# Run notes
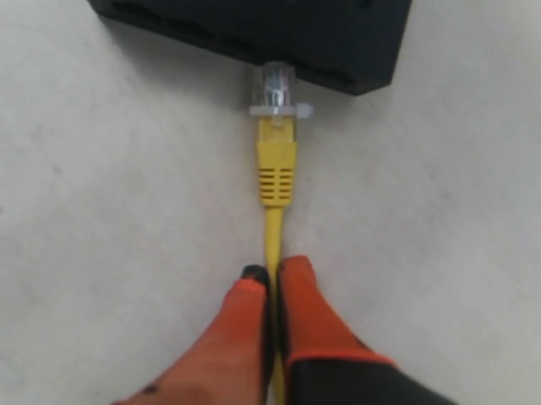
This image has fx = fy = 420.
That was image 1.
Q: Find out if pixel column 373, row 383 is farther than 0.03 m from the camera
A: Yep.
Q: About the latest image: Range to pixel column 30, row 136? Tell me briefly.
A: Estimated at 0.118 m.
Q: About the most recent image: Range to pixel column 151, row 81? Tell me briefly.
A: 0.125 m or so.
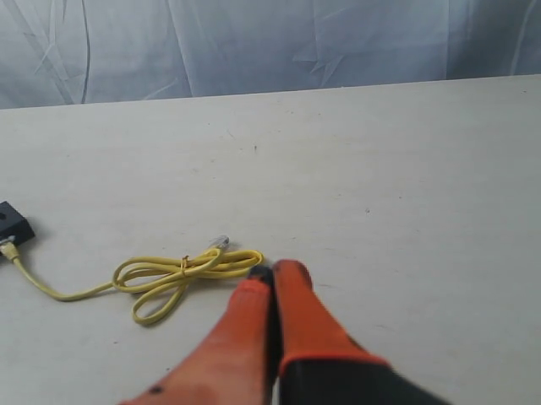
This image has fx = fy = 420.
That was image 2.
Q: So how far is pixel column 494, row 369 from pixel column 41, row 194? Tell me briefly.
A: Around 0.474 m, point to point.
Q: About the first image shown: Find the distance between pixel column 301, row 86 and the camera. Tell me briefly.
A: 0.134 m, roughly.
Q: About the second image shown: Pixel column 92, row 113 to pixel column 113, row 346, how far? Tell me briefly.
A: That's roughly 0.452 m.
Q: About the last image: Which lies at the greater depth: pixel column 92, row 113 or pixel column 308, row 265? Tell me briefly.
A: My answer is pixel column 92, row 113.
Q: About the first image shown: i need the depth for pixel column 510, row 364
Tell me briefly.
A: 0.155 m.
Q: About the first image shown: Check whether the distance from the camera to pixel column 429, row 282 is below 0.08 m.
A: Nope.
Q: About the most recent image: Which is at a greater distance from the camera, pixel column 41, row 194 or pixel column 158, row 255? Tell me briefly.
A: Pixel column 41, row 194 is the farther one.
